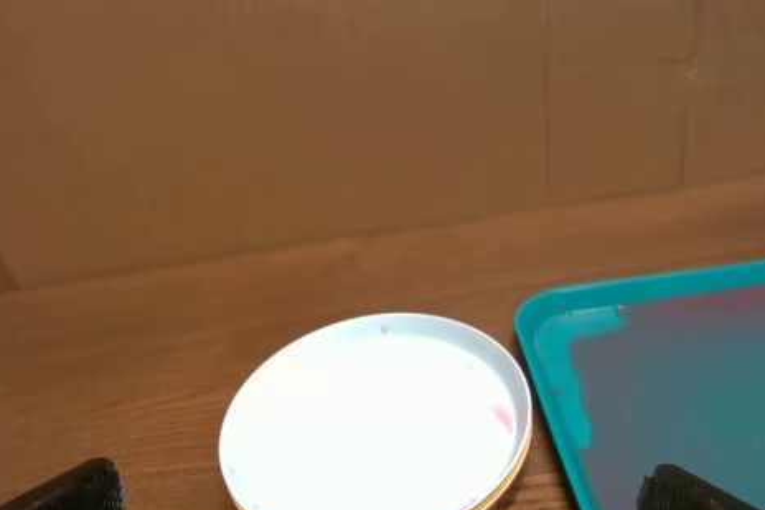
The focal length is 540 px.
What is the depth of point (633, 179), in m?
0.595
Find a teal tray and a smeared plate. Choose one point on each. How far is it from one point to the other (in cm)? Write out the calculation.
Teal tray: at (722, 372), depth ≈ 33.4 cm
Smeared plate: at (375, 434), depth ≈ 33.2 cm
Gap across the image ≈ 22.2 cm
Depth gap = 33.4 - 33.2 = 0.2 cm
Distance = √(gap across the image² + depth gap²) = √(22.2² + 0.2²) = 22.2 cm
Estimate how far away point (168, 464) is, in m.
0.352
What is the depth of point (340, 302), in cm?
50.0
